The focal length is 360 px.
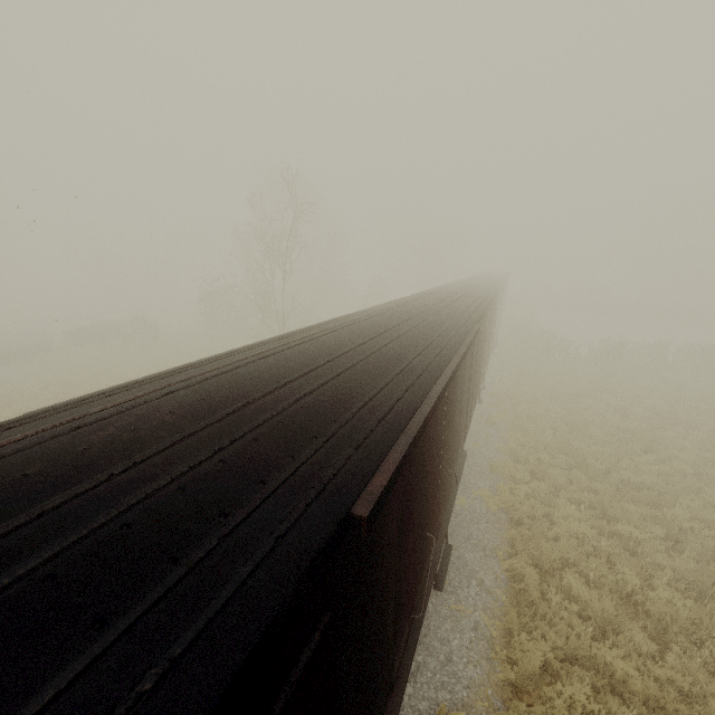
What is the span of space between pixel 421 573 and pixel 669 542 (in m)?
7.69

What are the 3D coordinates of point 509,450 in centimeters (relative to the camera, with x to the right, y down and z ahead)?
(539, 330, 1264)

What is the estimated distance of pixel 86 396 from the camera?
3.97 metres

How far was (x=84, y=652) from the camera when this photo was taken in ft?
4.21

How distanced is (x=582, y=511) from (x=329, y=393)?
9.83 meters

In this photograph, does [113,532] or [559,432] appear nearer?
[113,532]

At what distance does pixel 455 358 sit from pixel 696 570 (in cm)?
815

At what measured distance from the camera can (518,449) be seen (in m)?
12.9

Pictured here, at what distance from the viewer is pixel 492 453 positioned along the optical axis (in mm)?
12484

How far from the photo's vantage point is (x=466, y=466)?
454 inches

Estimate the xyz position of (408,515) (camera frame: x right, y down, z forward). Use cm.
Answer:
(57, 177, 400)

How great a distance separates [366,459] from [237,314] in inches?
1249

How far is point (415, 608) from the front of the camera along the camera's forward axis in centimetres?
516

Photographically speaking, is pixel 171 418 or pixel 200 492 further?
pixel 171 418

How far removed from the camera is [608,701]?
5590 millimetres

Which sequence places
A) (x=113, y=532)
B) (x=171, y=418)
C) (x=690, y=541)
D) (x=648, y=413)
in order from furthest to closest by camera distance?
1. (x=648, y=413)
2. (x=690, y=541)
3. (x=171, y=418)
4. (x=113, y=532)

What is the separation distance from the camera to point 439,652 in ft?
20.0

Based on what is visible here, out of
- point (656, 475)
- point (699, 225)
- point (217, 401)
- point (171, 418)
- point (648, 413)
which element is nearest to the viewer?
point (171, 418)

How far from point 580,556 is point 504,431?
19.0 ft

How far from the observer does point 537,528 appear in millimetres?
8953

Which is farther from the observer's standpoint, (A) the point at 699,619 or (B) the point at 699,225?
(B) the point at 699,225
